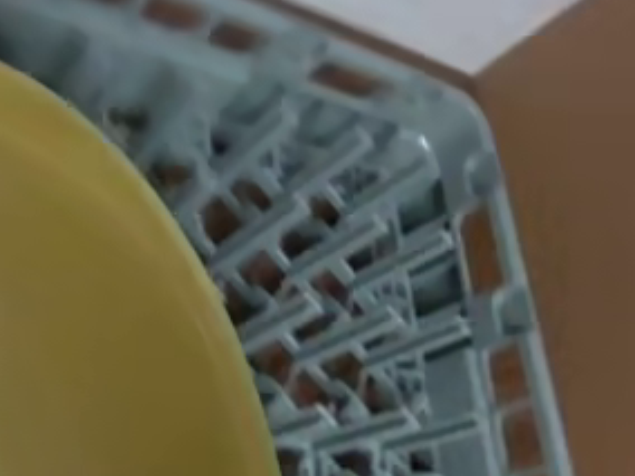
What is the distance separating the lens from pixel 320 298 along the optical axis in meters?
0.442

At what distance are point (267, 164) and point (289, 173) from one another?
15 mm

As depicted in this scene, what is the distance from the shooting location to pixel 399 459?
0.435m

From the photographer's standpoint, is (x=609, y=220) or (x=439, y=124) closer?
(x=439, y=124)

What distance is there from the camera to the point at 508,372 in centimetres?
42.5

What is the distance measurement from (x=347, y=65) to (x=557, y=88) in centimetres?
27.9

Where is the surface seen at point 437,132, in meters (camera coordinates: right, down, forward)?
(0.079, -0.069, 0.495)

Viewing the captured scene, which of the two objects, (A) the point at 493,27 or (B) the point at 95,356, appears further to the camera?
(A) the point at 493,27

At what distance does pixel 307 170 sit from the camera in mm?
450

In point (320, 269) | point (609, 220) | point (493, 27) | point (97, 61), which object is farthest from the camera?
point (493, 27)

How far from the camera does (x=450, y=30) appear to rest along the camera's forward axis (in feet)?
2.110

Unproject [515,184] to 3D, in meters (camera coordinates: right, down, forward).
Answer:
(0.172, -0.046, 0.650)

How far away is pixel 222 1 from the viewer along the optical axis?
0.374 metres

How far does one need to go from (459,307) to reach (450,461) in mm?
95

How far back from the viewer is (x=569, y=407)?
571 millimetres

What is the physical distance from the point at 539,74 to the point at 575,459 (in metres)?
0.324

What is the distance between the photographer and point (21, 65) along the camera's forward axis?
0.380 meters

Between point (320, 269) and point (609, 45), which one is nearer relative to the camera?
point (320, 269)

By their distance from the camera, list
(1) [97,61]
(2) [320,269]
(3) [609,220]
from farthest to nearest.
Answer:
1. (3) [609,220]
2. (2) [320,269]
3. (1) [97,61]

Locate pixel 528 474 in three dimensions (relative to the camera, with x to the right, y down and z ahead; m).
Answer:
(0.121, 0.137, 0.416)

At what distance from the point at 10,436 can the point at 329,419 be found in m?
0.298

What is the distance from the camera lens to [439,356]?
0.459 metres
